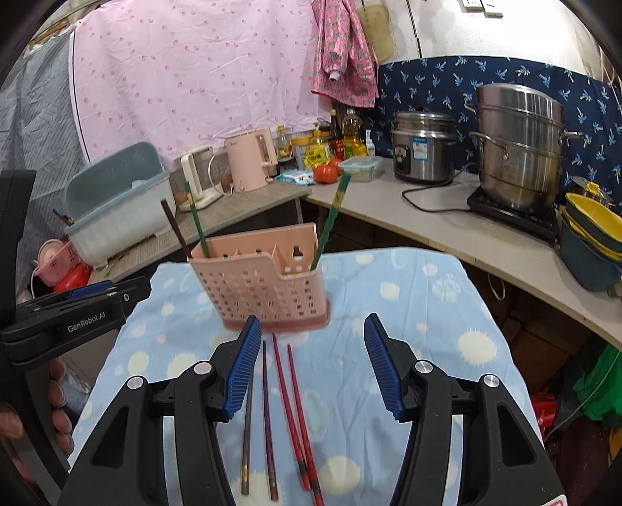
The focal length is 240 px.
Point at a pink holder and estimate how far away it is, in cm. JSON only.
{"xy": [260, 274], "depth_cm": 30.9}
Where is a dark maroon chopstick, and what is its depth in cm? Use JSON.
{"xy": [163, 202], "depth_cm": 27.0}
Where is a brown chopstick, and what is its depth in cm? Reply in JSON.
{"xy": [245, 457], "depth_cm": 20.2}
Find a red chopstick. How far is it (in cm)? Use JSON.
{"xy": [277, 357], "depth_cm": 32.7}
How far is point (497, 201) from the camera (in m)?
0.489
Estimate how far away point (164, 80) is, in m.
0.594
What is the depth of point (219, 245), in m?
0.363
